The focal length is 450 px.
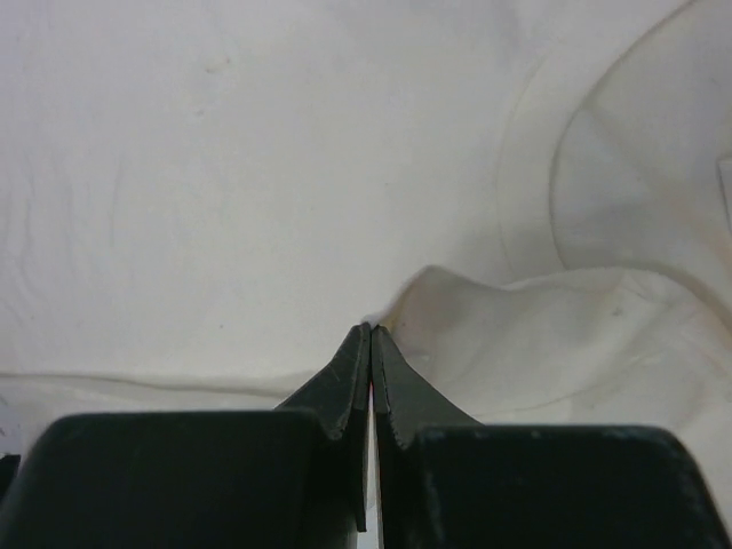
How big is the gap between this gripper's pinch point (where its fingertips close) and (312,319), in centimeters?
12.1

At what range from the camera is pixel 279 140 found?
0.233m

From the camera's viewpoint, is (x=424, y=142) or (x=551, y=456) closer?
(x=551, y=456)

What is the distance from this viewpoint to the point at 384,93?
0.203 m

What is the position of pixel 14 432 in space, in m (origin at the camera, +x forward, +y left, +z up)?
(0.513, 0.417, -0.175)

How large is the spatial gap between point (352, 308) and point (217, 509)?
0.725 feet

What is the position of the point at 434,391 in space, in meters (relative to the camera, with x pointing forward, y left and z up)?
(0.089, -0.012, -0.022)

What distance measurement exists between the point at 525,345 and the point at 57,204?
0.344 metres

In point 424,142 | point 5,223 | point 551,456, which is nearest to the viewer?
point 551,456

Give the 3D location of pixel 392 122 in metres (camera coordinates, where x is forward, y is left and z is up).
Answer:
(0.206, -0.008, 0.073)

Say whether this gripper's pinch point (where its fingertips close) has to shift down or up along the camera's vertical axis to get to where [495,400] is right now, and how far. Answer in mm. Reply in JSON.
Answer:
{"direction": "down", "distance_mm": 42}

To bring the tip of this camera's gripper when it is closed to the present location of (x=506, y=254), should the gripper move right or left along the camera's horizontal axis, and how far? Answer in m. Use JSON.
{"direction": "right", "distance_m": 0.061}

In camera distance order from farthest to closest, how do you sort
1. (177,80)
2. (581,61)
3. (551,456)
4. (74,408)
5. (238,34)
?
(74,408) > (177,80) > (238,34) > (581,61) > (551,456)

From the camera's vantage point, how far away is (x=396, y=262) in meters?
0.229

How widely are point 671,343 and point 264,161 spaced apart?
0.213 metres

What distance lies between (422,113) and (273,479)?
0.192 meters

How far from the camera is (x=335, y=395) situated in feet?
0.286

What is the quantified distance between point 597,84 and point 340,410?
160 millimetres

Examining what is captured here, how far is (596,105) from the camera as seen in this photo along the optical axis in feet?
0.561

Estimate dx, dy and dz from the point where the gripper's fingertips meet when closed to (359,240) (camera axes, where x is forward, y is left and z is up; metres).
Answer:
(0.085, 0.007, 0.039)

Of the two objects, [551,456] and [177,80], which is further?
[177,80]

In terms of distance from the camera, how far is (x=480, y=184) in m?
0.199

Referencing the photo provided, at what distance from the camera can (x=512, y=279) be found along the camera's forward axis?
0.679 feet

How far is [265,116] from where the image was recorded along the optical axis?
9.13 inches

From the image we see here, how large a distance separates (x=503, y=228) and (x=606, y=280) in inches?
1.91

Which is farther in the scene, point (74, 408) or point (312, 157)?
point (74, 408)

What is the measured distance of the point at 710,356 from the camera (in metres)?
0.183
